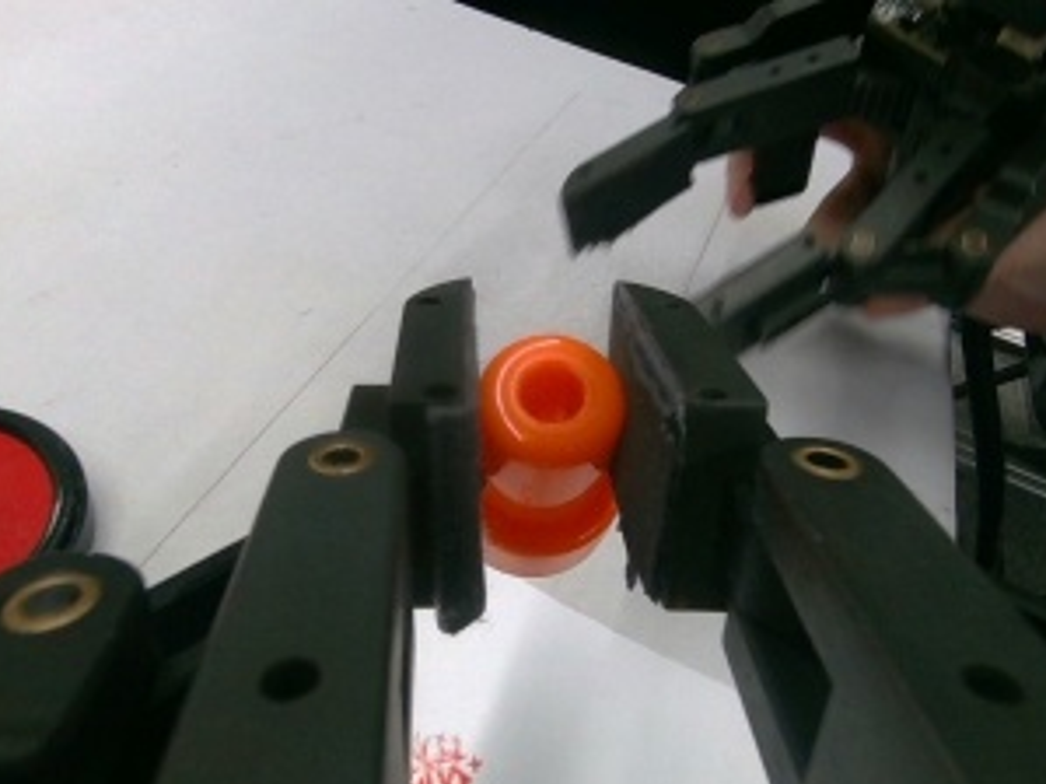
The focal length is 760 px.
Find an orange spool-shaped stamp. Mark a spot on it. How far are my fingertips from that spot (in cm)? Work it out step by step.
Where the fingertips would meet: pixel (523, 387), depth ≈ 10.8 cm
Orange spool-shaped stamp: pixel (547, 383), depth ≈ 10.3 cm
Ahead = object depth - fingertip depth = 10.3 - 10.8 = -0.5 cm
Right of the fingertips ≈ 0.3 cm
Down from the fingertips ≈ 0.0 cm
Total distance = √(ahead² + right² + down²) = √((-0.5)² + 0.3² + 0.0²) = 0.6 cm
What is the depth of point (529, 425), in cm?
9.9
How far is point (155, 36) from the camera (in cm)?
35.3
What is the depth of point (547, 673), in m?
0.18
